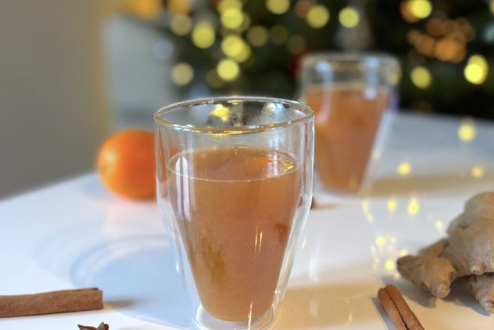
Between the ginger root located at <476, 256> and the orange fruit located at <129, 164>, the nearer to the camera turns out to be the ginger root.
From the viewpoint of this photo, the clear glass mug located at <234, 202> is 47 cm away.
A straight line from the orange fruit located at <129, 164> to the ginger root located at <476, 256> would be 30 cm long.
